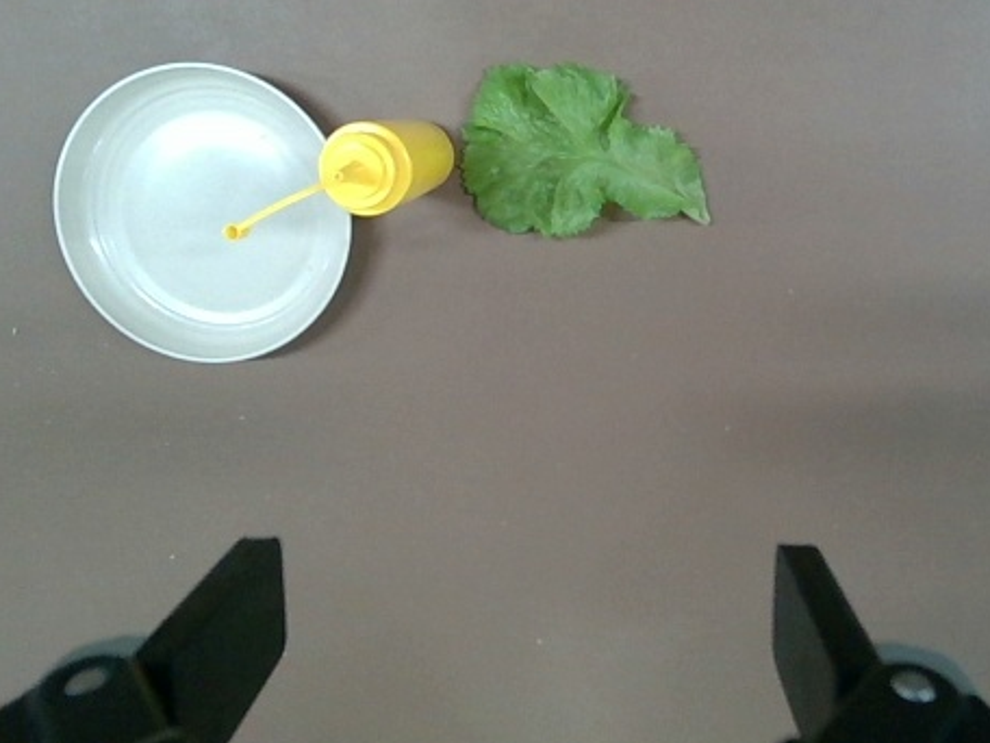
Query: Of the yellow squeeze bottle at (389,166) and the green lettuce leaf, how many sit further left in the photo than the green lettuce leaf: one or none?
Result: one
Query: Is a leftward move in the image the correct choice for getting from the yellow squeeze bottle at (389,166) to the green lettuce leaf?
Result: no
